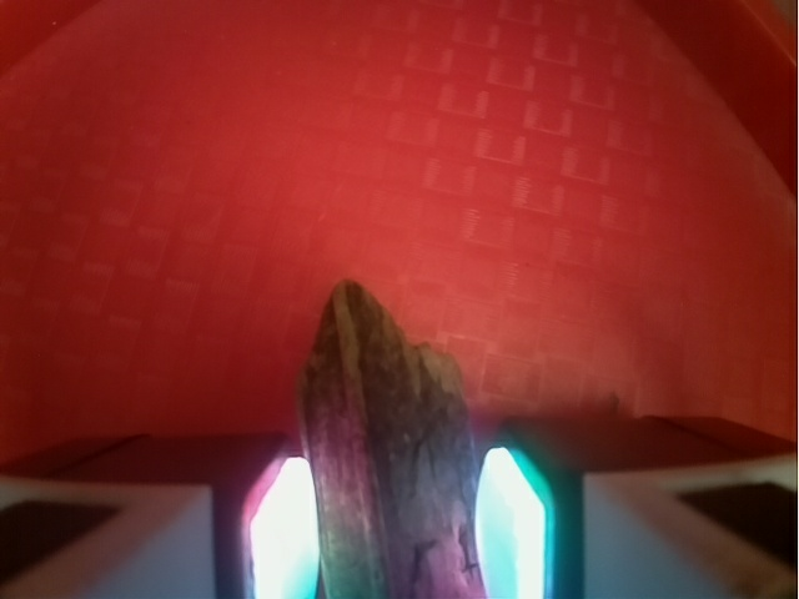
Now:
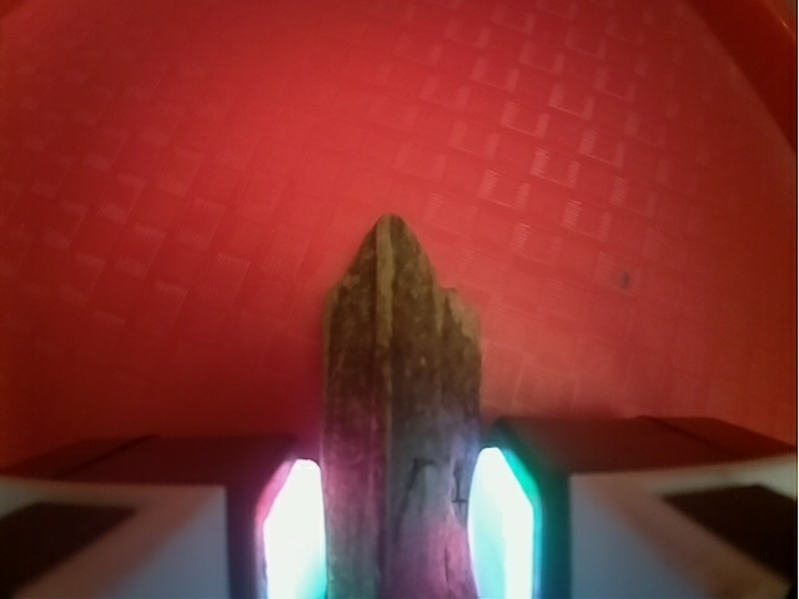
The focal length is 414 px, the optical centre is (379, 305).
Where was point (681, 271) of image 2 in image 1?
[680, 288]
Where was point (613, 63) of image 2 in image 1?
[588, 68]
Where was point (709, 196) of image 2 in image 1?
[703, 201]
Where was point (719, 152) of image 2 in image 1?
[709, 151]
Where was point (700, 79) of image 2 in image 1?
[682, 71]
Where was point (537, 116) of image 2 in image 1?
[513, 141]
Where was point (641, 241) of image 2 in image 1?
[636, 262]
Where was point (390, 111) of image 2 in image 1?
[356, 158]
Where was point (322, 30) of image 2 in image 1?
[274, 77]
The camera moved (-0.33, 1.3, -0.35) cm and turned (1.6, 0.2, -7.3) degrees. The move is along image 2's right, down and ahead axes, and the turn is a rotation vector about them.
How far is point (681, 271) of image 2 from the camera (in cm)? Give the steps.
Same point in image 1: (680, 288)
Lens distortion: too large to triangulate
Depth by eye ≈ 8.0 cm
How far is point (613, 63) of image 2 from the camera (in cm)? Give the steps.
Same point in image 1: (588, 68)
Lens distortion: too large to triangulate
Depth by eye ≈ 8.8 cm
